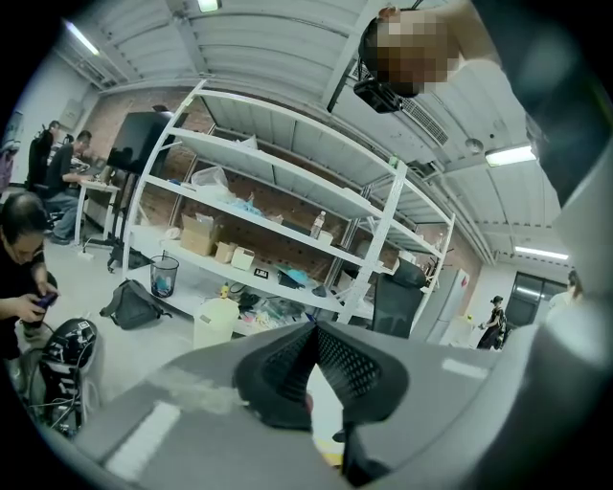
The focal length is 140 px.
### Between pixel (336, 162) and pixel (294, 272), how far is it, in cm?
113.4

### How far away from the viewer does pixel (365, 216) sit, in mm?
1251

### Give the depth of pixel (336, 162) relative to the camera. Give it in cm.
130.4

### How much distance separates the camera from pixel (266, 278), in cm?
106.3

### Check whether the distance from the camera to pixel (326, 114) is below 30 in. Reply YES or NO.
NO

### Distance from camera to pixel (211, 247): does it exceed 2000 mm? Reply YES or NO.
NO

